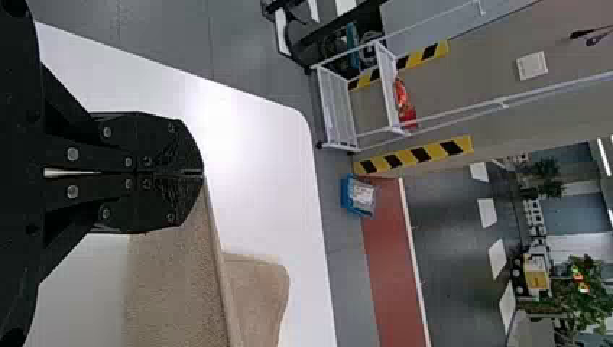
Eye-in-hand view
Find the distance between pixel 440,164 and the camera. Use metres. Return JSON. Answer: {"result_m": 2.21}
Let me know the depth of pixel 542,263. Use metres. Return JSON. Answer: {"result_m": 7.41}
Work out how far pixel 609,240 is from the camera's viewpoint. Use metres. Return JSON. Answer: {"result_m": 10.42}
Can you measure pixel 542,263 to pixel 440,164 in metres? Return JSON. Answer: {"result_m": 7.37}
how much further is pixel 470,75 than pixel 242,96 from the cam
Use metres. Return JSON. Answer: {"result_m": 1.43}
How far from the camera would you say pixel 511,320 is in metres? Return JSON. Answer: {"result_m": 6.18}
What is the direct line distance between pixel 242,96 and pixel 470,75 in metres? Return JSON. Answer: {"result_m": 1.84}
